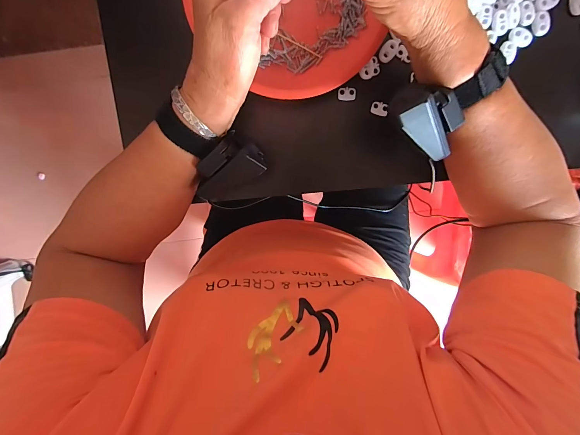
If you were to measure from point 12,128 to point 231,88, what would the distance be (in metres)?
1.369

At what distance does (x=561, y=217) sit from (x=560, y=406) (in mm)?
164

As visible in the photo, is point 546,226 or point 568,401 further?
point 546,226

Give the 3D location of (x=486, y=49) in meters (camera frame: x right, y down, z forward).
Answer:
(0.146, -0.125, 0.217)

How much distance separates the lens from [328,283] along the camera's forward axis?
298 mm

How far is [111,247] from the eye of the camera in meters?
0.292

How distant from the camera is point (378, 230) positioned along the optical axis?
1.702 feet

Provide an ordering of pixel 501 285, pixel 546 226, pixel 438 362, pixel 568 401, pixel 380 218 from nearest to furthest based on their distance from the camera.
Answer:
pixel 568 401 → pixel 438 362 → pixel 501 285 → pixel 546 226 → pixel 380 218

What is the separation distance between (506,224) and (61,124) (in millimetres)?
1537

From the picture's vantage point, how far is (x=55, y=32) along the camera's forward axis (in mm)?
1051

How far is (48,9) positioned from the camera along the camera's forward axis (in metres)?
1.008

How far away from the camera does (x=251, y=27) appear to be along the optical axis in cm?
20.3

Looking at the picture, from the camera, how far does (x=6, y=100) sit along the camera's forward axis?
107.6 cm

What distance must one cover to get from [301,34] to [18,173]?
1412mm

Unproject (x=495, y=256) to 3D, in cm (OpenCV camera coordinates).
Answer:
(19.3, 3.6, 27.4)

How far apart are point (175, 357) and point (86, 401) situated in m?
0.056

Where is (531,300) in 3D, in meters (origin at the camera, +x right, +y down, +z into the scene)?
(0.176, 0.061, 0.214)

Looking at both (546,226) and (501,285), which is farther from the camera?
(546,226)

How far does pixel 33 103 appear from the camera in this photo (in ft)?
3.681

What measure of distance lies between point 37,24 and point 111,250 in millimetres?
1220

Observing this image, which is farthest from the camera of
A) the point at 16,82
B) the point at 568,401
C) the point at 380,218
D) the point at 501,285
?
the point at 16,82

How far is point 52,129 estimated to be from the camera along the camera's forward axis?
1201 mm

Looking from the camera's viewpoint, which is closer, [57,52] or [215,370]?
[215,370]
